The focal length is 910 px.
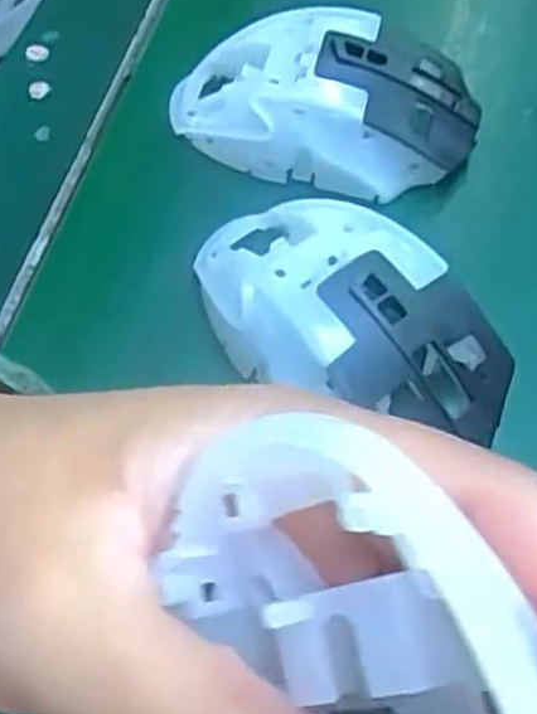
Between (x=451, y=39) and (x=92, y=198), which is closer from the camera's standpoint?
(x=451, y=39)

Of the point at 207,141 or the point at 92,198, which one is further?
the point at 92,198

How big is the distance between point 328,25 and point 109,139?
1.236 ft

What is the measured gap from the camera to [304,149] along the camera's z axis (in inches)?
13.04

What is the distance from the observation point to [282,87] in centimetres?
33.3

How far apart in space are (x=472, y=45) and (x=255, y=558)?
12.01 inches

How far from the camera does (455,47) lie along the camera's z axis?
14.92 inches

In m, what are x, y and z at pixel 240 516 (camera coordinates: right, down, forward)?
(-0.004, 0.023, 0.133)

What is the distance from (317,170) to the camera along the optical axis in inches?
13.32

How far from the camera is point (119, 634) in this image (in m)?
0.117

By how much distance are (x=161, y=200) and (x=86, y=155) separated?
34.3 cm

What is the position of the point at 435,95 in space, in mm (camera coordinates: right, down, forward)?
(62, -97, 341)

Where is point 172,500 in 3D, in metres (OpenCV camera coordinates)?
(-0.014, 0.021, 0.132)

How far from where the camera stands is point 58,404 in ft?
0.487

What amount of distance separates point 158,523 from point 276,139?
226mm

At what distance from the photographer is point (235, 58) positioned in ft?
1.153

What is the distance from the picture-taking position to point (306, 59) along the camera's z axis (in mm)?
333

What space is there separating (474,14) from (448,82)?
0.067m

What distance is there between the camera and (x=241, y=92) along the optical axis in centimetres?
33.8

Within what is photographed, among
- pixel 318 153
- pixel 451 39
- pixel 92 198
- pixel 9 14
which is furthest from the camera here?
pixel 92 198

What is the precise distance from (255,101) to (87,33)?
0.306m

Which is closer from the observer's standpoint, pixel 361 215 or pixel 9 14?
pixel 361 215

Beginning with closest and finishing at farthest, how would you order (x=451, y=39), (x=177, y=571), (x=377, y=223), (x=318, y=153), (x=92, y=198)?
(x=177, y=571) → (x=377, y=223) → (x=318, y=153) → (x=451, y=39) → (x=92, y=198)
